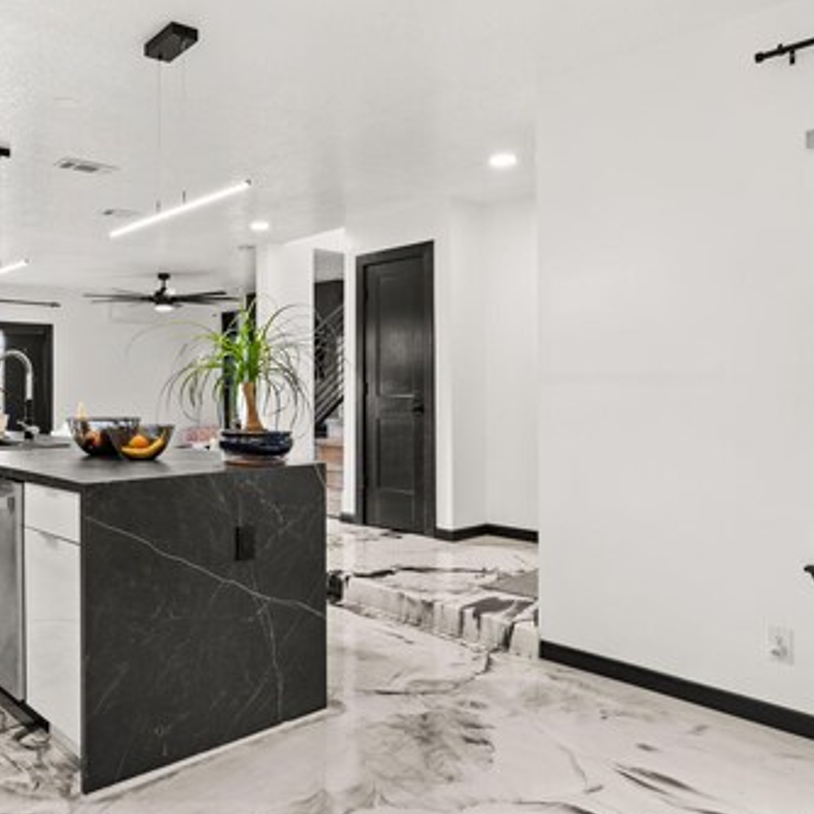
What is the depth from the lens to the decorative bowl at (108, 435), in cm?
301.2
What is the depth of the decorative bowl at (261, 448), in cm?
274.0
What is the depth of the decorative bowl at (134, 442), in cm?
288.9
